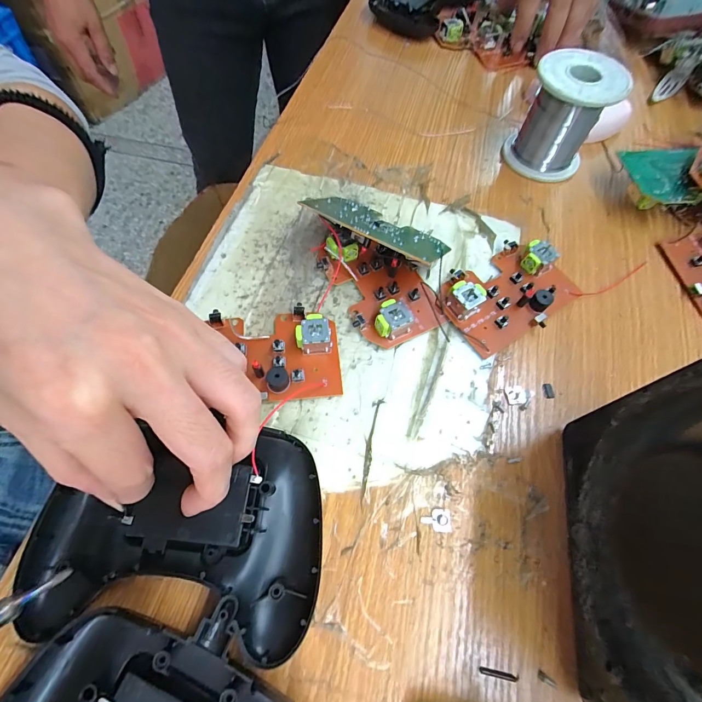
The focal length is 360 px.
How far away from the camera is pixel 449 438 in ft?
0.636

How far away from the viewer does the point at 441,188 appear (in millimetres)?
282

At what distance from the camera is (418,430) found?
19.5 centimetres

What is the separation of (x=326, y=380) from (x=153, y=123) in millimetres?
1774

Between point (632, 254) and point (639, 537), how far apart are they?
194 millimetres

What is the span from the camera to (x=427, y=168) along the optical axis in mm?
287

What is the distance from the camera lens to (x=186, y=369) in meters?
0.131

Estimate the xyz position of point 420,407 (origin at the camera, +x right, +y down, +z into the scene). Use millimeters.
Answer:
(39, 32, 201)

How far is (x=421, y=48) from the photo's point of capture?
1.227ft

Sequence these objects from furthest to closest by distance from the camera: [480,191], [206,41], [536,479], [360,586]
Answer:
[206,41] > [480,191] > [536,479] > [360,586]

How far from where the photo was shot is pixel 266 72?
1509mm

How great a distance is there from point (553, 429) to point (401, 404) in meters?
0.087

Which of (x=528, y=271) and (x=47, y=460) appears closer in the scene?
(x=47, y=460)

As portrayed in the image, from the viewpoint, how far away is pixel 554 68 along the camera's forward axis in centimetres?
24.7

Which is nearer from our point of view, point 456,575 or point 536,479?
point 456,575

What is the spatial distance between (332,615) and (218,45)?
2.453 ft

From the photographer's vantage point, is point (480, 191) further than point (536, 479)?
Yes

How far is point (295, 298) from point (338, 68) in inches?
10.77

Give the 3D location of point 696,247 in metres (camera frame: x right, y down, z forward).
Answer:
(0.244, -0.073, 0.253)

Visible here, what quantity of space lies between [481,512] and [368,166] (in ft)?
0.857

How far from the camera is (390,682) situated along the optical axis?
150 millimetres

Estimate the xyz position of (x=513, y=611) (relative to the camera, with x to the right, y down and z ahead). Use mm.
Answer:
(74, 119, 162)

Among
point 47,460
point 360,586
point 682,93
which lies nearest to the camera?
point 47,460
